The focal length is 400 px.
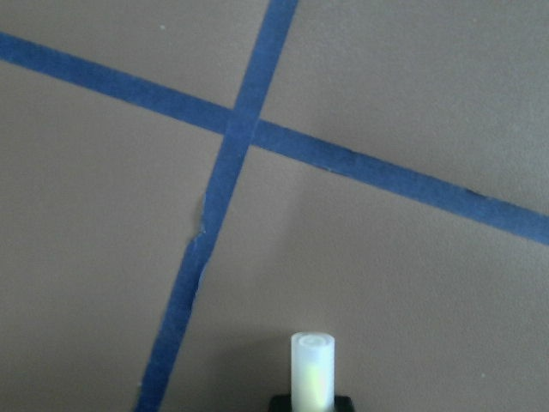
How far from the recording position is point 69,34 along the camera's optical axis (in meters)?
0.150

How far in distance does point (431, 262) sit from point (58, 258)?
14.3 cm

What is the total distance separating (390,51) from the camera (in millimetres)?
146

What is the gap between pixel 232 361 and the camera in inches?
6.05

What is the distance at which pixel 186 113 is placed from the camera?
0.150 m

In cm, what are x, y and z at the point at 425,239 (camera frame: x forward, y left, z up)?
(14.9, -5.6, -1.3)

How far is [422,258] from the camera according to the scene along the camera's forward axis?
0.149m

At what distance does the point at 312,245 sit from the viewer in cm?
15.0

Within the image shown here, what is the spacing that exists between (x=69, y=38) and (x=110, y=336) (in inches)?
4.56

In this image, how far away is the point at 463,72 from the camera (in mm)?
145

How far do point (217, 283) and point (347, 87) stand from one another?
89 millimetres

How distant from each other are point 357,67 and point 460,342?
0.363 ft

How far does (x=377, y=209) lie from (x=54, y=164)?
0.410ft

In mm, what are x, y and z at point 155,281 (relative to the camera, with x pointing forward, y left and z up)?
(153, 46, -30)

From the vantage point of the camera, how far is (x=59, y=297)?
0.155 metres

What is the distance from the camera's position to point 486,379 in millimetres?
150

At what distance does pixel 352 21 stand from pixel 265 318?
11.6 centimetres

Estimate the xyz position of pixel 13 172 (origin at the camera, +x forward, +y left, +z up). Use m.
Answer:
(0.154, 0.102, 0.013)
